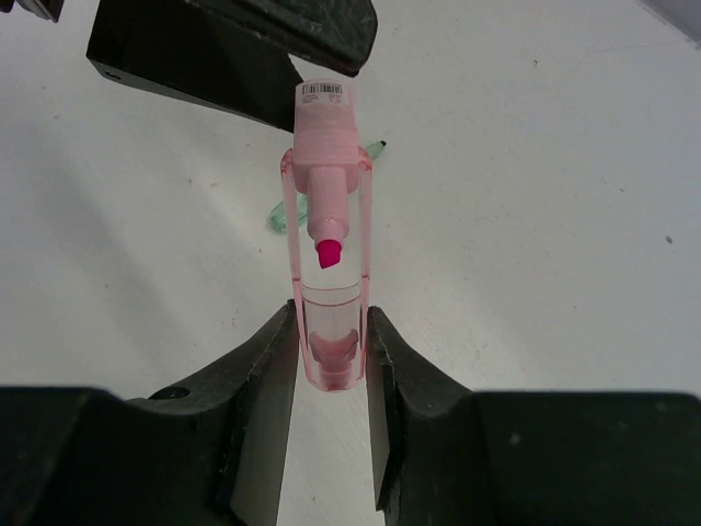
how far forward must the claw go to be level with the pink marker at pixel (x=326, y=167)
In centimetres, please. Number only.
1.3

